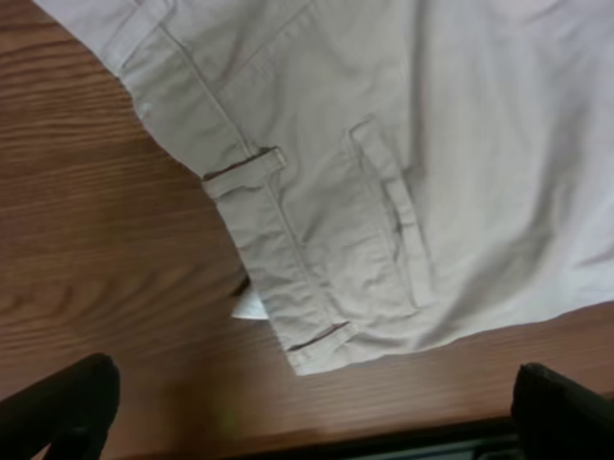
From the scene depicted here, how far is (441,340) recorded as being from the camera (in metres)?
0.32

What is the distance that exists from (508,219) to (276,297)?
169 millimetres

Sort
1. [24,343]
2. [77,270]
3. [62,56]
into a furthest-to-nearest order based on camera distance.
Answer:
[24,343] > [77,270] > [62,56]

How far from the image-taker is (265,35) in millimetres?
230

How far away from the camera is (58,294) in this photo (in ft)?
0.99

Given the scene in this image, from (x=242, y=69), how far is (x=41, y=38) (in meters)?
0.11

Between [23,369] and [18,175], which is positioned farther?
[23,369]

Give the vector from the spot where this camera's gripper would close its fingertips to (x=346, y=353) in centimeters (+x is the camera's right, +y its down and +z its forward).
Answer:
(2.9, 6.2, 22.8)

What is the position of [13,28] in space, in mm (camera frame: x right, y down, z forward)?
(-158, -109, 227)

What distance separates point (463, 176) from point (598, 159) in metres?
0.09

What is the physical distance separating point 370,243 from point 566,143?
0.458 ft

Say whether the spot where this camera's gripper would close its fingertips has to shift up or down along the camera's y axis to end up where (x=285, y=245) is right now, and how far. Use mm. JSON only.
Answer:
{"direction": "up", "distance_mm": 23}

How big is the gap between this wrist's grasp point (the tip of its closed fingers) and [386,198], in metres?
0.19

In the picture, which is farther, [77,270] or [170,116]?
[77,270]

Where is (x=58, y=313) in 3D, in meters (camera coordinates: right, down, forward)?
(-0.183, 0.062, 0.308)

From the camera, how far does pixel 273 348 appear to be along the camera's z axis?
32.6 centimetres

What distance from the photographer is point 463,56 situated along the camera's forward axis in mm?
236

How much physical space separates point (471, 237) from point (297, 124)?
0.14m

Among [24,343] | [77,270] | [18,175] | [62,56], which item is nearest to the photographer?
[62,56]

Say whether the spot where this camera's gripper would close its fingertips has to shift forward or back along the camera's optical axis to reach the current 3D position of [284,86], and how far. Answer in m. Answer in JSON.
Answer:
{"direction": "forward", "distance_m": 0.147}

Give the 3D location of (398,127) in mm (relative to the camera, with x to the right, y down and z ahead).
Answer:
(56, -63, 253)

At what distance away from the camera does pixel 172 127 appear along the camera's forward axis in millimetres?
251

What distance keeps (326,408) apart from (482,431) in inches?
5.69

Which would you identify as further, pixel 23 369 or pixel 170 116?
pixel 23 369

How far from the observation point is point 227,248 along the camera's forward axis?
0.29m

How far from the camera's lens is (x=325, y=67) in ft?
0.78

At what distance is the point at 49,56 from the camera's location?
9.17 inches
